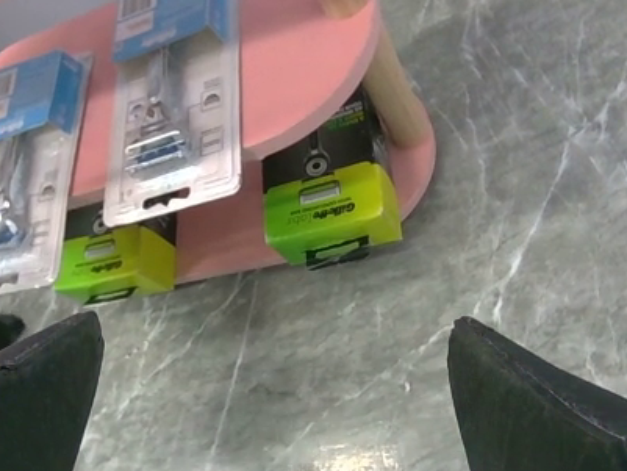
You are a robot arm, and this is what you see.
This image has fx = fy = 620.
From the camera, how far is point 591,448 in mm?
It's roughly 77 millimeters from the lens.
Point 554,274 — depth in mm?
I'd estimate 475 millimeters.
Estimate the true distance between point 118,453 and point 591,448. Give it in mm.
The distance is about 556 millimeters.
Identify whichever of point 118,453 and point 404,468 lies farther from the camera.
Probably point 118,453.
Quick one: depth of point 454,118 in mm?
The depth is 564 millimeters.
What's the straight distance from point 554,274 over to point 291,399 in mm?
Best guess: 233 millimeters.
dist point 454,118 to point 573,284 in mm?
It comes to 185 millimeters.
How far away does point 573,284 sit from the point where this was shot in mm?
Approximately 467 millimeters.
